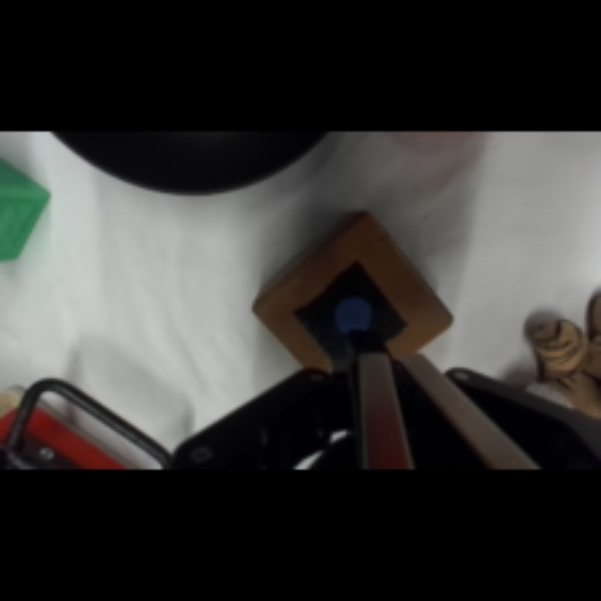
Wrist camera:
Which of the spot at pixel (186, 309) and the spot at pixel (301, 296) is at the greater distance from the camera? The spot at pixel (186, 309).
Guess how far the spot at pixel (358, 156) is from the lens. 20.7 cm.
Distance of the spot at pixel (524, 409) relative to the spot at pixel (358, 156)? 17.2 cm.
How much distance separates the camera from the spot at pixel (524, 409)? 9.0 cm.
